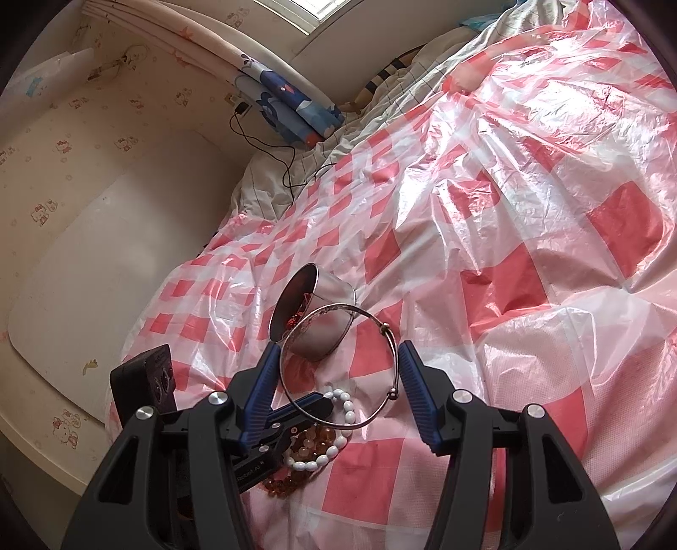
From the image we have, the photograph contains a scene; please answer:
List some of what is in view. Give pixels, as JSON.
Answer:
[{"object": "silver bangle", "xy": [338, 368]}]

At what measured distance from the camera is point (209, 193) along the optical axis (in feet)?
3.308

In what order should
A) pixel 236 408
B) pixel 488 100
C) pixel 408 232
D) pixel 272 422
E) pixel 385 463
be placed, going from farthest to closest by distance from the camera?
pixel 488 100 > pixel 408 232 > pixel 272 422 > pixel 385 463 > pixel 236 408

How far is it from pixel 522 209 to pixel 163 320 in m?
0.636

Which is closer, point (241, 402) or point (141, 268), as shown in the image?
point (241, 402)

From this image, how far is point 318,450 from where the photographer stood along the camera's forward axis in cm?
16.4

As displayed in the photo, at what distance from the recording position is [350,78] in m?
0.808

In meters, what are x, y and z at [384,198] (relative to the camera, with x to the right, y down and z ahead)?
(0.063, -0.121, 0.349)

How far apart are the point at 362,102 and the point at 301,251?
0.731 metres

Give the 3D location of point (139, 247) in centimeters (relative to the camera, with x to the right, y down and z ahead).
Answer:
(-71.3, -12.9, 71.8)

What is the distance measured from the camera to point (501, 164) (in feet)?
0.610

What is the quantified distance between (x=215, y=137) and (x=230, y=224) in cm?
75.3

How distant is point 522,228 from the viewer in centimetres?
14.6

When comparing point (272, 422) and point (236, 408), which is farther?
point (272, 422)

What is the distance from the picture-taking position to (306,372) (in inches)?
10.01

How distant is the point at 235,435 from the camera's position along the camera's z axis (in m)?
0.062

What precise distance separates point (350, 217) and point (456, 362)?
11.87 inches

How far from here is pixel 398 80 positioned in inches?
24.84
